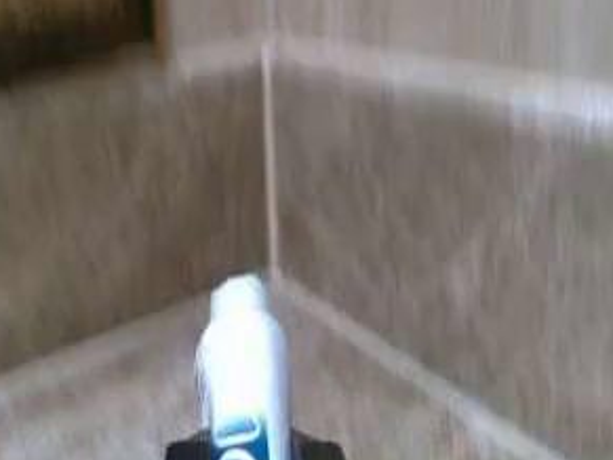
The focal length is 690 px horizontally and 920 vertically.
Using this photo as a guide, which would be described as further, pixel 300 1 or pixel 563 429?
pixel 300 1

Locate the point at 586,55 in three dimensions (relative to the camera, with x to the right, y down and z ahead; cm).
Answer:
(11.2, -5.3, 29.6)

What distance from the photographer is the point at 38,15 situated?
35.1cm

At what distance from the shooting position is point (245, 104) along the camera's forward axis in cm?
44.9

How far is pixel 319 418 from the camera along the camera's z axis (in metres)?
0.36

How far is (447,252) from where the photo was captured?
35.2cm

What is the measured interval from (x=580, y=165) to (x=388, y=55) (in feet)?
0.42

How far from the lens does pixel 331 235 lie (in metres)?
0.43

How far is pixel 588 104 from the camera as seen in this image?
291 millimetres

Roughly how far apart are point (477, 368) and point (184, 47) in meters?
0.23

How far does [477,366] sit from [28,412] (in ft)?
0.78

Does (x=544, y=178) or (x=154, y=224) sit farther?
(x=154, y=224)

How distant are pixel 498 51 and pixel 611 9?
0.05 metres

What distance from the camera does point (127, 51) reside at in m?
0.40

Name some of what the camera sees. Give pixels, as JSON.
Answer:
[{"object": "small white bottle", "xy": [241, 406]}]

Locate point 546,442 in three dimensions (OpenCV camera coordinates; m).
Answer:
(0.106, 0.071, 0.321)

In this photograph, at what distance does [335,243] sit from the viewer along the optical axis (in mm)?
425
